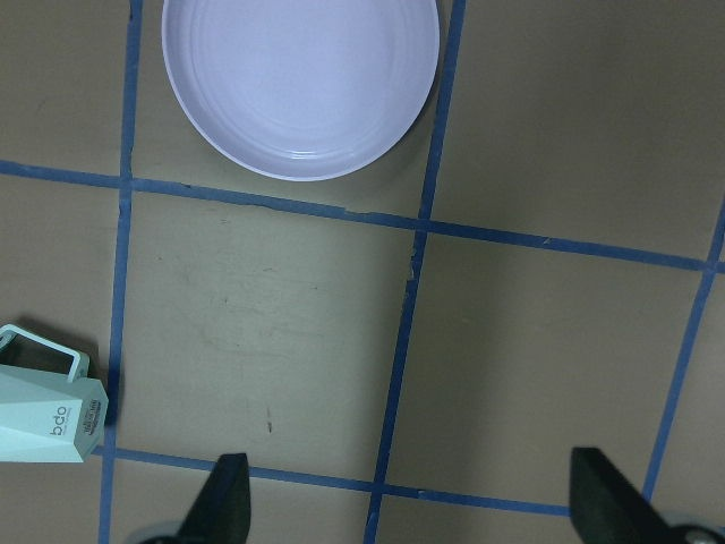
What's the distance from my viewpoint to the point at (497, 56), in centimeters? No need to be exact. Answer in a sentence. The z-distance from the camera to the point at (497, 56) is 40 cm.
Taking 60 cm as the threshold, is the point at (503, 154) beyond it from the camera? no
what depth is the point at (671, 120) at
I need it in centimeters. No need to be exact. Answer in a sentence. The z-distance from the camera to the point at (671, 120) is 41 cm.
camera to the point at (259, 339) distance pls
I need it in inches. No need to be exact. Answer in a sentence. Measured from the camera, the point at (259, 339) is 18 in away.
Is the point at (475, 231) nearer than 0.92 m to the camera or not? yes
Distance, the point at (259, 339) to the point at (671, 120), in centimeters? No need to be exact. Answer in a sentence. The vector from the point at (259, 339) to the point at (671, 120) has a length of 38 cm.
